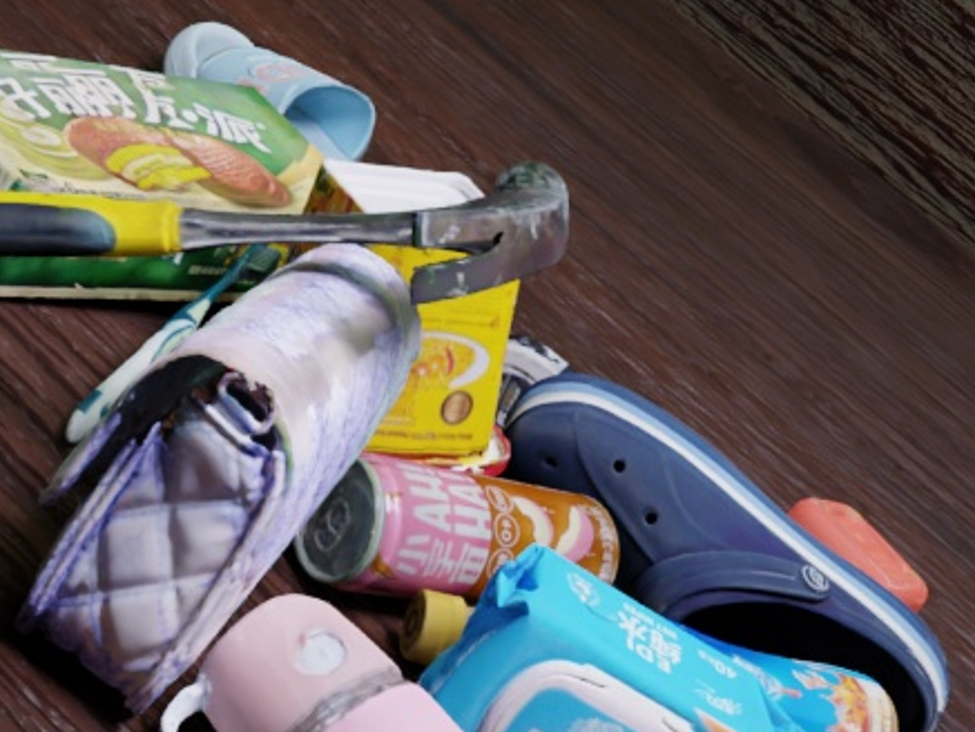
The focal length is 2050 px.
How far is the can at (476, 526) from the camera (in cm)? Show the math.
Edge pixels: (302, 528), (619, 559)
Actual span ≈ 13.7 cm
Span in the image = √((619 - 302)² + (559 - 528)²) = 319 px
Distance = focal length · actual span / span in the image = 2050 · 13.7 / 319 = 88.0 cm
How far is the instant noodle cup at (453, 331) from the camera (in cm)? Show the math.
Edge pixels: (393, 166), (465, 463)
Actual span ≈ 13.6 cm
Span in the image = √((465 - 393)² + (463 - 166)²) = 306 px
Distance = focal length · actual span / span in the image = 2050 · 13.6 / 306 = 91.1 cm
